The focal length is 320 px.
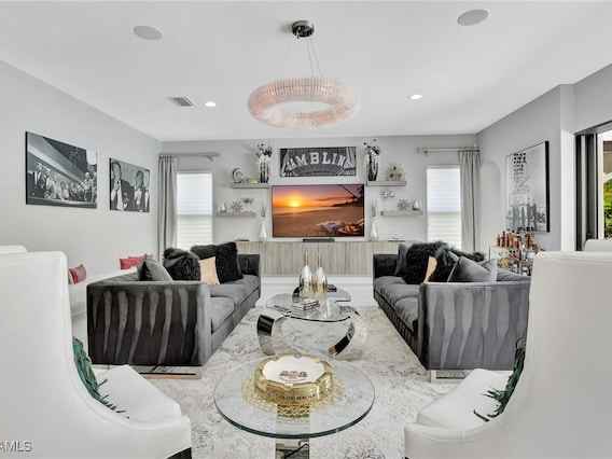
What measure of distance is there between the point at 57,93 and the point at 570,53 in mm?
5415

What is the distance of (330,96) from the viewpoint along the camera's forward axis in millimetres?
2409

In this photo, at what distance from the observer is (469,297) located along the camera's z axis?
90.5 inches

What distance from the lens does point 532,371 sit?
36.1 inches

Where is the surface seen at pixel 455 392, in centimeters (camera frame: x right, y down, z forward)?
(65, 71, 142)

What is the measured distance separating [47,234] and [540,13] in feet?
16.7

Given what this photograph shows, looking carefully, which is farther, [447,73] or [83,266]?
[83,266]

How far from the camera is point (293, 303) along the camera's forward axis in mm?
2895

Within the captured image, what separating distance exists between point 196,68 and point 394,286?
308cm

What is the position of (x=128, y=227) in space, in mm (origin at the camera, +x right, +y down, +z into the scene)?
(-2884, -26, 5238)

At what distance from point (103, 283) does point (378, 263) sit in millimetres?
3136

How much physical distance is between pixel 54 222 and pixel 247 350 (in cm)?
280

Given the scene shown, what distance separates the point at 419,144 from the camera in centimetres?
616

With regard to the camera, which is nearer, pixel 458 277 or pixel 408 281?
pixel 458 277

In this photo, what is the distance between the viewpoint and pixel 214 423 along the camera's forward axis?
1.84 metres

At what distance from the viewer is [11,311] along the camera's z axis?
0.81 meters

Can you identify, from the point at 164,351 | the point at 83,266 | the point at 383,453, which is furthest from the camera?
the point at 83,266

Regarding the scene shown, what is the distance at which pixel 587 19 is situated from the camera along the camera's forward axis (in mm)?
2540

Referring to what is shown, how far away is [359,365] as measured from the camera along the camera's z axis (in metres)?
2.58

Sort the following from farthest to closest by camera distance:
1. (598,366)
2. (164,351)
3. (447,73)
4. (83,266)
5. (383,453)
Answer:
(83,266), (447,73), (164,351), (383,453), (598,366)

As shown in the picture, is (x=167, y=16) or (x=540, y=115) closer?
(x=167, y=16)

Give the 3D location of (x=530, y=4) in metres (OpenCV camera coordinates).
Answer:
(1.61, -1.61, 2.34)

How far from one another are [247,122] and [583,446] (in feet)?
16.7
